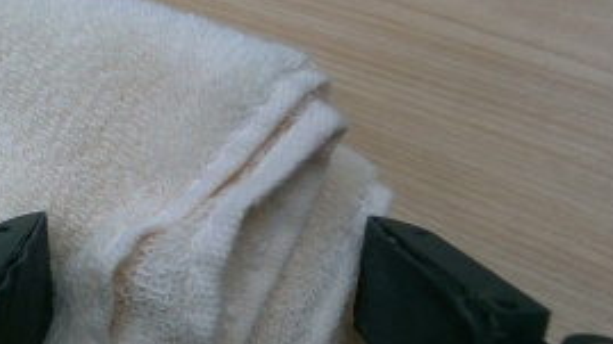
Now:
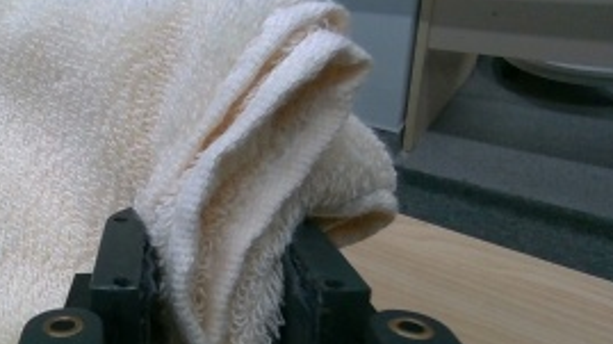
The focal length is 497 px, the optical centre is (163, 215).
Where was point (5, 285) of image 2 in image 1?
moved
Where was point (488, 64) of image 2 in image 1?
out of view
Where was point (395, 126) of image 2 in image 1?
out of view
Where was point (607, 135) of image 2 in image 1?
out of view
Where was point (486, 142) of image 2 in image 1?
out of view
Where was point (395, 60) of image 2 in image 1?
out of view
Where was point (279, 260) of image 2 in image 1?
moved
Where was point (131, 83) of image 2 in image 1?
moved
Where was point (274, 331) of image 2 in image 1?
moved
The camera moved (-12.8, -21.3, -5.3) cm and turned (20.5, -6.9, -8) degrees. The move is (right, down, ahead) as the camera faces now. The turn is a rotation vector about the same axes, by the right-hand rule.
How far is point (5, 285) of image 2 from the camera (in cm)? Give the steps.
Match in image 1: it moved, so can't triangulate
Depth by eye ≈ 9.5 cm
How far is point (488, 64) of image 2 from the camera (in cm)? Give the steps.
Match in image 1: out of view, so can't triangulate
Depth by eye ≈ 174.5 cm
